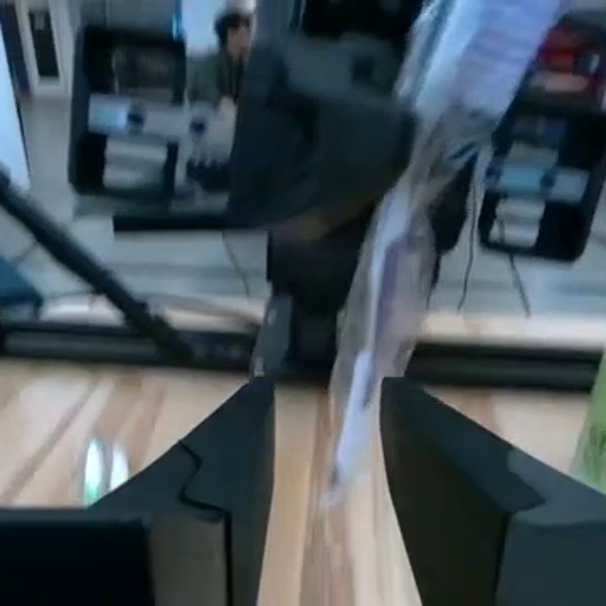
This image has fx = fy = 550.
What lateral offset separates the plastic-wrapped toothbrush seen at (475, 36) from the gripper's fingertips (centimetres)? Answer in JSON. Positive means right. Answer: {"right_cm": 2.4}
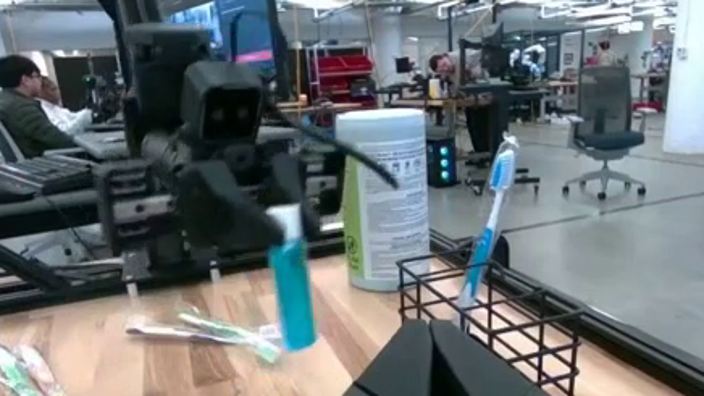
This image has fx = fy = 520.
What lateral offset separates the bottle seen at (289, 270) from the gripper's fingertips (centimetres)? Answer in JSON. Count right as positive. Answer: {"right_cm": -6.7}
